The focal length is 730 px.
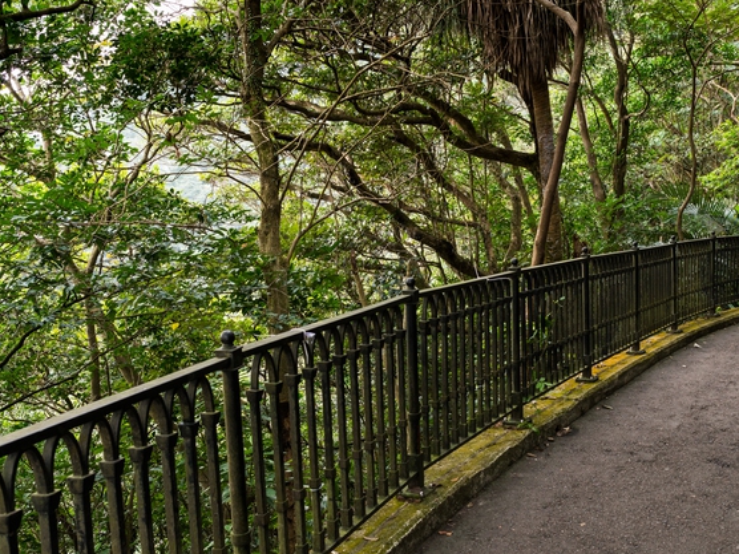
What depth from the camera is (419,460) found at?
4.26 m

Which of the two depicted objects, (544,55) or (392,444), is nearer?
(392,444)

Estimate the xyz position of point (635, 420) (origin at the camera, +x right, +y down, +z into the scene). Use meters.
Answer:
(2.26, 1.21, 5.97)

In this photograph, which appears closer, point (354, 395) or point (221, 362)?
point (221, 362)

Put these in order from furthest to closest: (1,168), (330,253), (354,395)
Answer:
(330,253) → (1,168) → (354,395)

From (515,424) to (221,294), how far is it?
3324 millimetres

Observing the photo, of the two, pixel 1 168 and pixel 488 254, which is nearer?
pixel 1 168

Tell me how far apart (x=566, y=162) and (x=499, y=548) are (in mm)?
11543

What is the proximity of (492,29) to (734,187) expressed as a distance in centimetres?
1643

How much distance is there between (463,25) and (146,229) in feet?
15.2

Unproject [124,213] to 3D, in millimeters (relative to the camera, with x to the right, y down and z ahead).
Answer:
(-2328, -620, 7336)

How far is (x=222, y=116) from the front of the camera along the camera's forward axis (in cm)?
911

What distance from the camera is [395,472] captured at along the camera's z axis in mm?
4123

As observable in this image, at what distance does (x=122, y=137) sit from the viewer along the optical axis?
775cm

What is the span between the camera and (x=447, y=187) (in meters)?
11.2

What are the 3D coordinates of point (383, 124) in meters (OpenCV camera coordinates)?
(0.21, -2.08, 9.93)

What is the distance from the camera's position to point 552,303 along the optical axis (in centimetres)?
598

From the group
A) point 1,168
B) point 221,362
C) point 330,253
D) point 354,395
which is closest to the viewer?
point 221,362

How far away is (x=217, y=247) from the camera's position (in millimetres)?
7450

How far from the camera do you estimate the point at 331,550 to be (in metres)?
3.63

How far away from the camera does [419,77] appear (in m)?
7.99

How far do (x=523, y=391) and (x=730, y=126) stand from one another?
596 inches

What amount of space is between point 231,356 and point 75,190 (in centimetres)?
517
